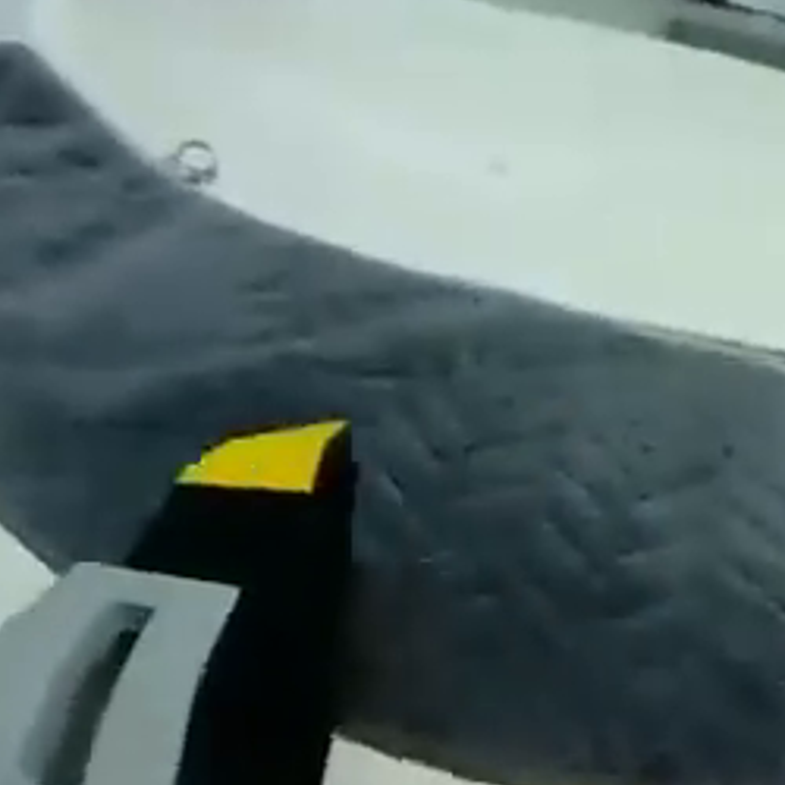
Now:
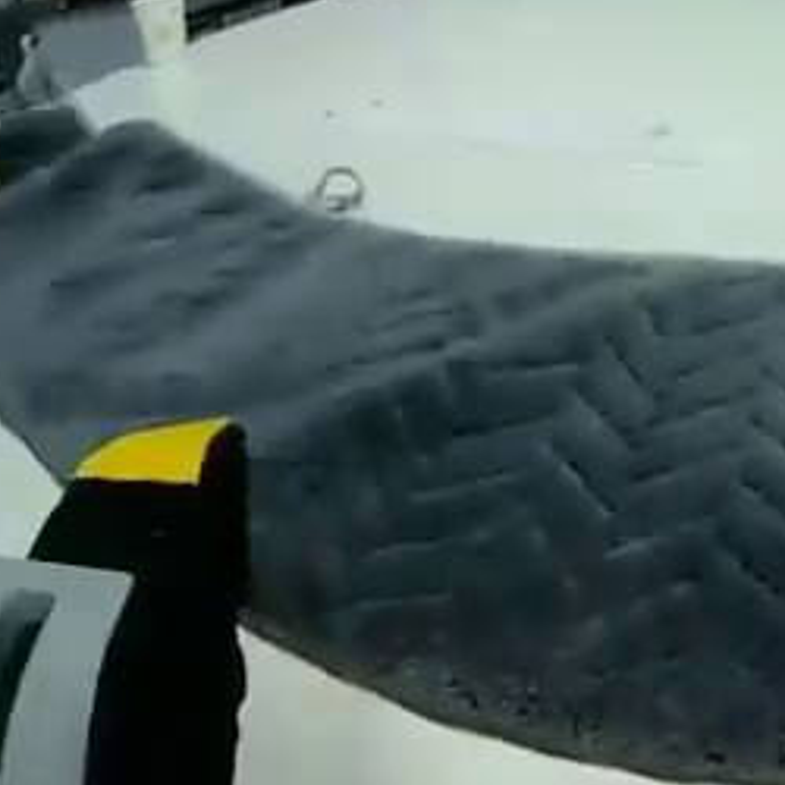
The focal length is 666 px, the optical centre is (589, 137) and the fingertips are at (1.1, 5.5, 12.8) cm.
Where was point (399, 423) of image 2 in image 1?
[227, 409]
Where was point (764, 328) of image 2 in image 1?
[581, 374]
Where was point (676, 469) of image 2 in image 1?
[488, 494]
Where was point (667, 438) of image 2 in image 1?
[482, 464]
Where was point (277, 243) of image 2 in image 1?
[131, 203]
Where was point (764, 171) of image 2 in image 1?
[602, 222]
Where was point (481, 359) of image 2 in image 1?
[315, 359]
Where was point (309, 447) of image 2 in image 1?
[135, 418]
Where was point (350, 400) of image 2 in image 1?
[182, 378]
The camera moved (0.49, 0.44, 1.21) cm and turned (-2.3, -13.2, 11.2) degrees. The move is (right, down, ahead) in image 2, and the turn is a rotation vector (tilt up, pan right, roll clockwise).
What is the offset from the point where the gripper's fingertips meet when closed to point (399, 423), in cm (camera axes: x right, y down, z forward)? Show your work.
Match in image 1: (227, 409)
Lens distortion: too large to triangulate
Estimated depth ≈ 15.2 cm
Right of the camera ≈ -4.8 cm
Down from the camera ≈ 7.2 cm
Offset = (right, down, depth) - fingertips = (-4.8, 7.2, 15.2) - (1.1, 5.5, 12.8) = (-5.9, 1.7, 2.4) cm
Would closing now pinch that exact spot? no
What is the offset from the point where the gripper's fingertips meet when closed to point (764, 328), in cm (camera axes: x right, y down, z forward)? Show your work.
Match in image 1: (581, 374)
Lens distortion: too large to triangulate
Estimated depth ≈ 18.5 cm
Right of the camera ≈ 5.1 cm
Down from the camera ≈ 5.6 cm
Offset = (right, down, depth) - fingertips = (5.1, 5.6, 18.5) - (1.1, 5.5, 12.8) = (4.0, 0.1, 5.7) cm
Would closing now pinch that exact spot? no
